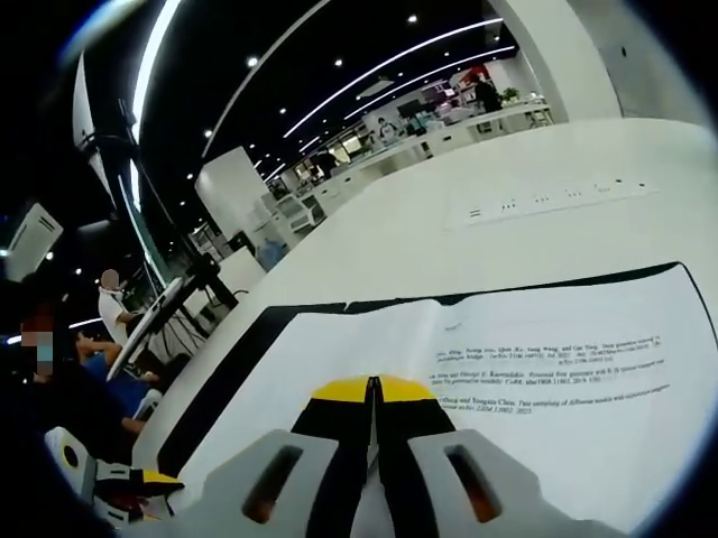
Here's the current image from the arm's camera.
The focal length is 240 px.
Prompt: Which is nearer to the camera, would you say: point 296,380 or point 323,123? Return JSON.
Response: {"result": "point 296,380"}

Prompt: Work out which of point 301,385 and point 490,361 is closer to the camera. Return JSON.
Response: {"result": "point 490,361"}

Prompt: Does point 443,300 fall at a range of less than 31 cm from the camera? Return JSON.
Response: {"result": true}

Prompt: From the camera, how far is point 263,196, in cm? Return JSON.
Response: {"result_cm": 339.2}

Prompt: Is point 224,214 more distant from the camera than 220 cm? Return JSON.
Response: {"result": true}

